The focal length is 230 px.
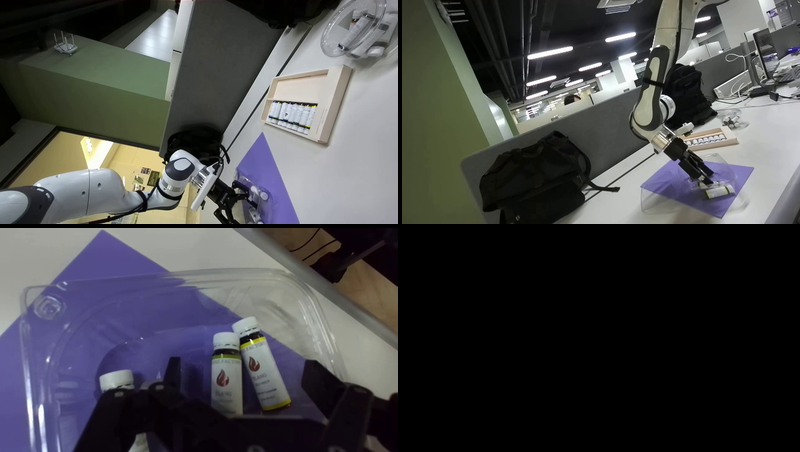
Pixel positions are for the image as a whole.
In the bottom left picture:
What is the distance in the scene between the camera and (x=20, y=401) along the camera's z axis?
15.3cm

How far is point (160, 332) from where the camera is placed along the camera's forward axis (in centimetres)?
19.0

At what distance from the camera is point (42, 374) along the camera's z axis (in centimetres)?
16.0

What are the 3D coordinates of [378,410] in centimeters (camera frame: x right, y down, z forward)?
(8.7, 3.4, 11.1)

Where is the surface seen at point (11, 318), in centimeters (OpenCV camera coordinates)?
(-13.7, -1.7, 16.5)

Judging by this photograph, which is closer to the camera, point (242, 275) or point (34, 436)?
point (34, 436)

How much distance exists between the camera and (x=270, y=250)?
247 mm

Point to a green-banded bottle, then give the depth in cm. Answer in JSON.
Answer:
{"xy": [226, 380], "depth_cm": 17.3}

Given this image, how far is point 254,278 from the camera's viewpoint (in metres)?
0.231

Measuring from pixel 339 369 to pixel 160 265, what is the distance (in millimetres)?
202

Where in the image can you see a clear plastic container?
(224,274)

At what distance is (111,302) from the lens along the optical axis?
0.186 meters

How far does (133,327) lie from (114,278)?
0.152 ft

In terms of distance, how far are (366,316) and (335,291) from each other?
4.5cm

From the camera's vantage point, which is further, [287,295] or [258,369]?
[287,295]

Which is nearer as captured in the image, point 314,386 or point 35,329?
point 314,386

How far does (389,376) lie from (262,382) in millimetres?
166

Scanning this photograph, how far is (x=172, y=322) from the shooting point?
195mm

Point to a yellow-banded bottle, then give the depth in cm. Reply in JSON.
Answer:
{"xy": [264, 372], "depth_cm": 18.0}

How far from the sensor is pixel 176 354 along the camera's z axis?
0.188 metres
